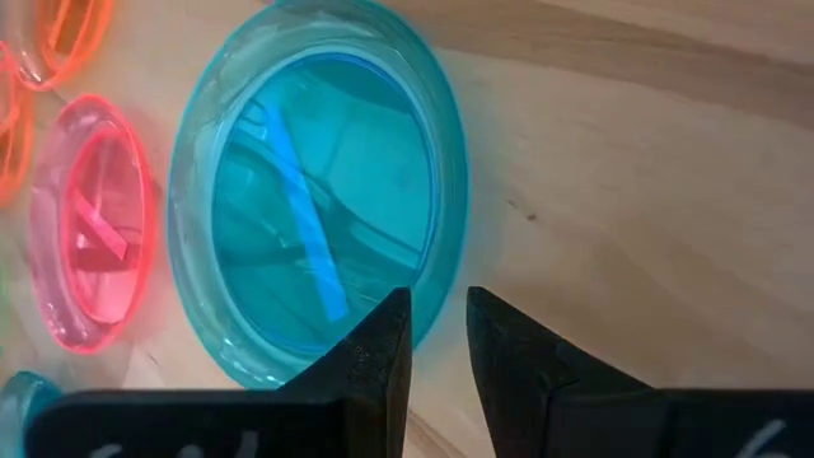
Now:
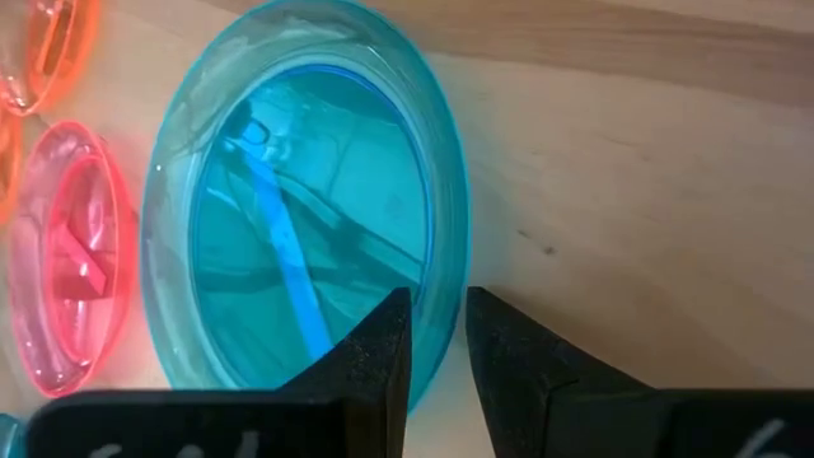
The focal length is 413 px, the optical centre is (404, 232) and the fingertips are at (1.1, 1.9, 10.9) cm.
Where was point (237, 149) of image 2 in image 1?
[259, 125]
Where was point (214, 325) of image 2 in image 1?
[236, 287]
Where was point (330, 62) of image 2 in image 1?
[349, 52]
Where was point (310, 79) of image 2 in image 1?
[329, 66]
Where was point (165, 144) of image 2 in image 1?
[194, 116]
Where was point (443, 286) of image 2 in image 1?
[443, 247]
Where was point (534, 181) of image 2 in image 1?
[524, 160]
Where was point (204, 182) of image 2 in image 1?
[227, 154]
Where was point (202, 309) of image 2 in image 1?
[225, 271]
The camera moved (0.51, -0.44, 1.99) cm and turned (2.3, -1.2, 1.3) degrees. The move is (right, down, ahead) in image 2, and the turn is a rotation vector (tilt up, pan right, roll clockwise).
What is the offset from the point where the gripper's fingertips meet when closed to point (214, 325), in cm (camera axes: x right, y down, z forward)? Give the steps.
Match in image 1: (236, 287)
Lens distortion: small
Without the rotation = (236, 287) rotated by (-2.3, 1.2, -1.3) degrees = (246, 307)
Shift in x = 246 - 214 = 32 px
Pixels from centre = 246 - 404 = -158 px
Depth = (focal length * move right - pixels from centre * move ahead) / shift = (413 * 0.51 - (-158) * 1.99) / 32 = (210.63 - (-314.42)) / 32 = 525.05 / 32 = 16.4 cm
Right of the camera = (x - centre x) * depth / focal length = (214 - 404) * 16.4 / 413 = -7.5 cm
Down from the camera = (y - centre y) * depth / focal length = (325 - 232) * 16.4 / 413 = 3.7 cm
Offset = (right, down, depth) - fingertips = (-7.5, 3.7, 16.4) - (1.1, 1.9, 10.9) = (-8.6, 1.8, 5.5) cm
If I closed now, would that point be between the fingertips? no
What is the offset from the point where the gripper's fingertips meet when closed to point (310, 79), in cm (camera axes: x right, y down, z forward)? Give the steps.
Match in image 1: (329, 66)
Lens distortion: small
Without the rotation = (329, 66) rotated by (-2.3, 1.2, -1.3) degrees = (335, 87)
Shift in x = 335 - 310 = 25 px
Pixels from centre = 335 - 404 = -69 px
Depth = (focal length * move right - pixels from centre * move ahead) / shift = (413 * 0.51 - (-69) * 1.99) / 25 = (210.63 - (-137.31)) / 25 = 347.94 / 25 = 13.9 cm
Right of the camera = (x - centre x) * depth / focal length = (310 - 404) * 13.9 / 413 = -3.2 cm
Down from the camera = (y - centre y) * depth / focal length = (79 - 232) * 13.9 / 413 = -5.1 cm
Offset = (right, down, depth) - fingertips = (-3.2, -5.1, 13.9) - (1.1, 1.9, 10.9) = (-4.3, -7.0, 3.0) cm
If I closed now, would that point be between the fingertips? no
